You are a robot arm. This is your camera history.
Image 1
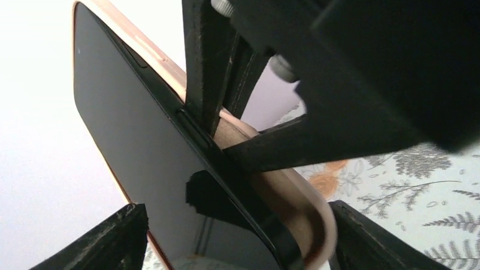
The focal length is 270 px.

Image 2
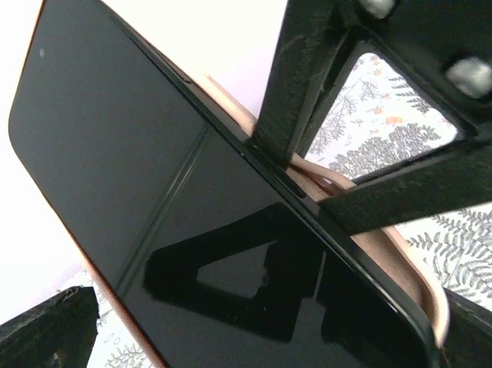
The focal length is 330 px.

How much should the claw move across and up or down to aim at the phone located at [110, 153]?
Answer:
Left: 41 millimeters, up: 39 millimeters
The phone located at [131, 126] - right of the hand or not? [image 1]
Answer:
No
